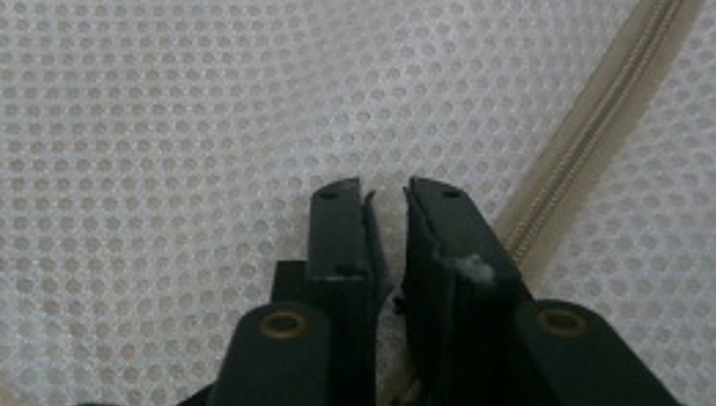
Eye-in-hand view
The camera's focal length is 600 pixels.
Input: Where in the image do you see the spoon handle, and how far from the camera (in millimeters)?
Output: not in view
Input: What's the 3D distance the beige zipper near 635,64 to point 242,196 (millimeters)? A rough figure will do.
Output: 80 millimeters
